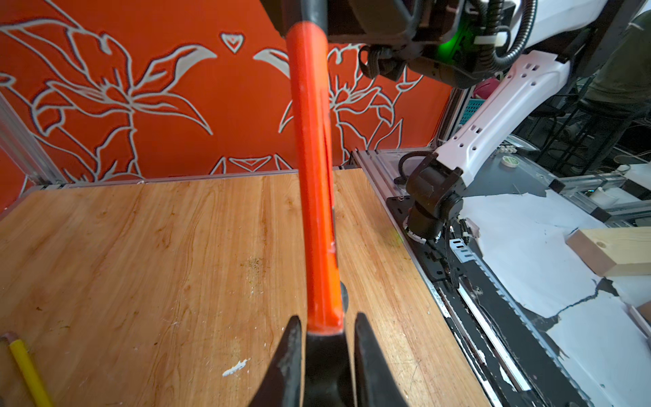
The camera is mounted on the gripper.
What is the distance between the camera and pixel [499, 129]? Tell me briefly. Relative to the camera, pixel [499, 129] sits at a depth of 0.336 meters.
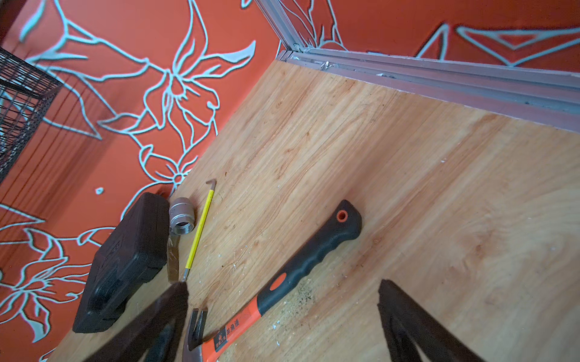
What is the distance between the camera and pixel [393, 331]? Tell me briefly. Relative to the camera, pixel [393, 331] sits at a depth of 0.081 meters.
